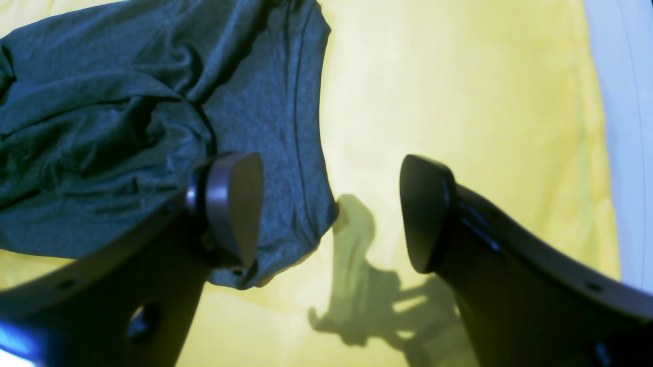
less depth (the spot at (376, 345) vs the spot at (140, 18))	spot at (376, 345)
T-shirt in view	YES
